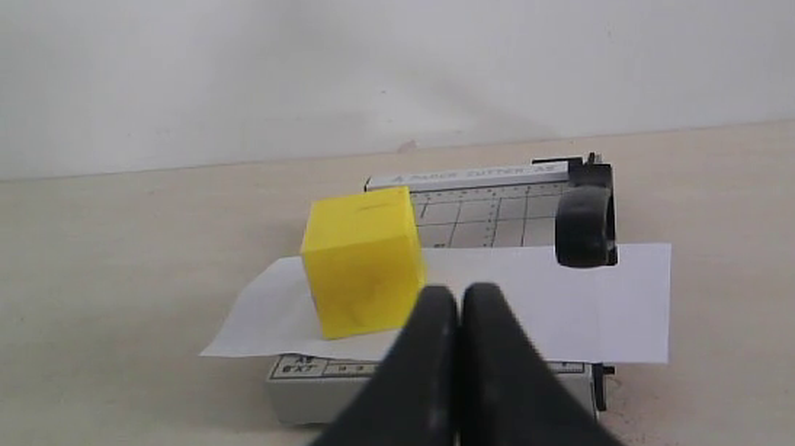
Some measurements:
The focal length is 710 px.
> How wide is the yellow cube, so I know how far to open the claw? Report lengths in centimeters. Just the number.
6.4
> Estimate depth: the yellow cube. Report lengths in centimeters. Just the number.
39.1
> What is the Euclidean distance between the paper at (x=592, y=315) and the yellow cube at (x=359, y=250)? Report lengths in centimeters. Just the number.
13.2
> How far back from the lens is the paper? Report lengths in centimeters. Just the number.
39.1
